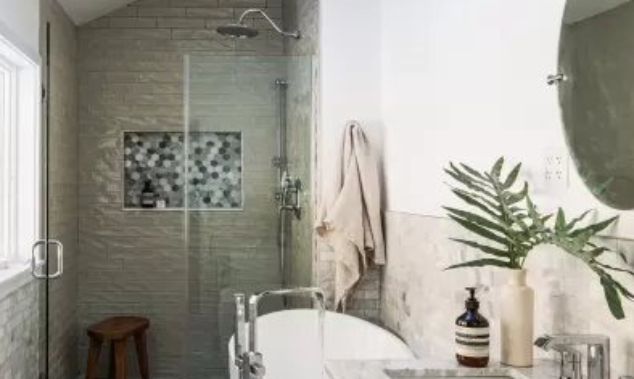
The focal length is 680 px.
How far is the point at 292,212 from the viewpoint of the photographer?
130 inches

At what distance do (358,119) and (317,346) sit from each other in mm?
1015

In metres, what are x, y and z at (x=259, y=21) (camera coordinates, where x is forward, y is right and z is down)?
(4.49, -0.38, -1.11)

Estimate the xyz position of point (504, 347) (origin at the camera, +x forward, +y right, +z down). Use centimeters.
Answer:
(169, 43, 37)

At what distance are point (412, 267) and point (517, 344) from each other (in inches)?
40.2

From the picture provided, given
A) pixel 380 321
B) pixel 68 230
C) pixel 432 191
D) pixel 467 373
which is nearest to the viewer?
pixel 467 373

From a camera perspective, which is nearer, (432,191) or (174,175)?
(432,191)

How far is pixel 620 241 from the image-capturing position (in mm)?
1517

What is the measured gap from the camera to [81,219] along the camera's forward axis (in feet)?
13.9

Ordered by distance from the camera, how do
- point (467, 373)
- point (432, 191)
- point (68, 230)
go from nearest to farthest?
point (467, 373) < point (432, 191) < point (68, 230)

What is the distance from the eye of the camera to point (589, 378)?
1461 mm

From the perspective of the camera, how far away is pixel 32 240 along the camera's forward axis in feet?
10.2

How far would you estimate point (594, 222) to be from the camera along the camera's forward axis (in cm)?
162

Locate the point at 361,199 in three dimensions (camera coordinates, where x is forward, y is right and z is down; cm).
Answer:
(297, 18, 4)

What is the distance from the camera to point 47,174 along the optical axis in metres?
2.96

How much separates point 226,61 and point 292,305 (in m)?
1.22

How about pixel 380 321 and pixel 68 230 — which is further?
pixel 68 230

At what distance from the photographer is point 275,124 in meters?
3.26

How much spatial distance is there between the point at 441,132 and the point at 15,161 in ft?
6.36

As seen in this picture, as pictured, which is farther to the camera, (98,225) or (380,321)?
(98,225)

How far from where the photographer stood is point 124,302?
4284 millimetres

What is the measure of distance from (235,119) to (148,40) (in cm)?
144

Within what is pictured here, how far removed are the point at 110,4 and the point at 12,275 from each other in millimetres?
2026
